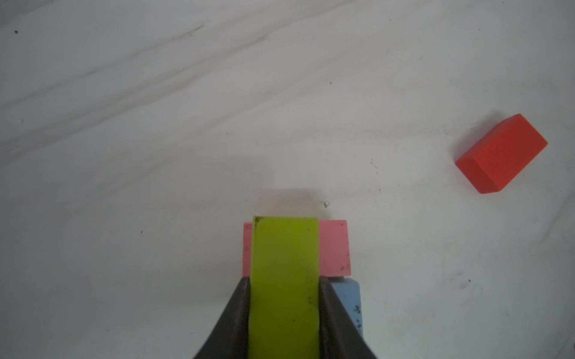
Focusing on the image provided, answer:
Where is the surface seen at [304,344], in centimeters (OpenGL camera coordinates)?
(0.8, -6.4, -8.1)

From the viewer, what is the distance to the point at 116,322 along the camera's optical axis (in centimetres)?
12.6

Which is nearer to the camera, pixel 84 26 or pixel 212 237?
pixel 212 237

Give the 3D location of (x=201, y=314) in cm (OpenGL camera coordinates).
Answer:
(-5.4, -8.4, -12.9)

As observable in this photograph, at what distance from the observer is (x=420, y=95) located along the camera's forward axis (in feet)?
0.577

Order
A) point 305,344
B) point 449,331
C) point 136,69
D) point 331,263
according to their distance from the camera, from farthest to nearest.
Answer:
point 136,69 > point 449,331 > point 331,263 > point 305,344

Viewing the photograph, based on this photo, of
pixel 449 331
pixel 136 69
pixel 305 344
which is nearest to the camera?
pixel 305 344

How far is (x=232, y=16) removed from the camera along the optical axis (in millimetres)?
185

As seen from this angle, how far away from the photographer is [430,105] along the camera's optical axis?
0.571 ft

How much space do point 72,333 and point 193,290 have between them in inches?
2.90

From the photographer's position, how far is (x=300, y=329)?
8.2 cm

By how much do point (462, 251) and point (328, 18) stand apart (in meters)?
0.215

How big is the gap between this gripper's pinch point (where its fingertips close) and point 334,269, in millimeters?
34

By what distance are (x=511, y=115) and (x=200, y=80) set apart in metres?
0.270

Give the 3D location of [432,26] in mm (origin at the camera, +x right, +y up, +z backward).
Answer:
(143, 134, -195)

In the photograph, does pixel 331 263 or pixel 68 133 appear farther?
pixel 68 133

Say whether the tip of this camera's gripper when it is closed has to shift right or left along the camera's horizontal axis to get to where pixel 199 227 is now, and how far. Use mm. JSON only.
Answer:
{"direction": "left", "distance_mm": 59}

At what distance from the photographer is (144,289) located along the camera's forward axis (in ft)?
0.430

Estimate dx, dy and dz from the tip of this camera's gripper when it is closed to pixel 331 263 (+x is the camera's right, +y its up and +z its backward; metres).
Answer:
(0.027, 0.004, -0.018)

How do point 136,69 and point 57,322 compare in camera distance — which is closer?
point 57,322

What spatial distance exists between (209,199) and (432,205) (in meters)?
0.167

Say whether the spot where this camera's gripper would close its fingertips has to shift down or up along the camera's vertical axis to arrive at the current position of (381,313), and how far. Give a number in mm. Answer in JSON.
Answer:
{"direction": "down", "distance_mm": 36}

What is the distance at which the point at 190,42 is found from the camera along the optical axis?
0.176 meters

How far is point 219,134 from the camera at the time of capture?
0.158m

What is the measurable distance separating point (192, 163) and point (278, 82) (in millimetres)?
93

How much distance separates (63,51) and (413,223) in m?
0.309

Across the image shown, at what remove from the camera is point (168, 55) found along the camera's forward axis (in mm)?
172
